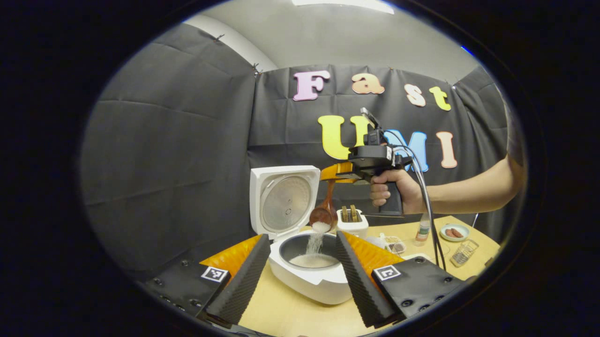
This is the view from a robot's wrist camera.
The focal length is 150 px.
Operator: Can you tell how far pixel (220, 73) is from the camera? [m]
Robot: 0.681 m
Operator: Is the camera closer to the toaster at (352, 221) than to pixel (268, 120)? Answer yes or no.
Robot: yes
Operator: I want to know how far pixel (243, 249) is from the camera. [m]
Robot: 0.107 m
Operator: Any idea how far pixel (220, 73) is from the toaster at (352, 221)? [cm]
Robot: 124.9 cm
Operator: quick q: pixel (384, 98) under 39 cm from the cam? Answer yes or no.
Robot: no
